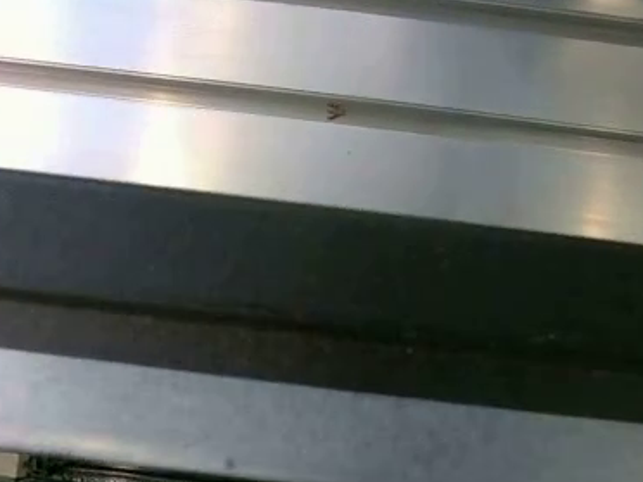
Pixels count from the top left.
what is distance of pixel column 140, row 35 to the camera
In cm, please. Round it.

Somewhere near 24 cm.

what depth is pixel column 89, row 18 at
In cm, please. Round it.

It's about 24 cm away.

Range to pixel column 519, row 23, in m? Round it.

It's 0.24 m away.

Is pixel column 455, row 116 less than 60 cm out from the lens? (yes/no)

Yes.

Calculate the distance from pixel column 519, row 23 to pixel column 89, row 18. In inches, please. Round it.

Roughly 6 in.

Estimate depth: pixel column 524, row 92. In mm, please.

236 mm from the camera.

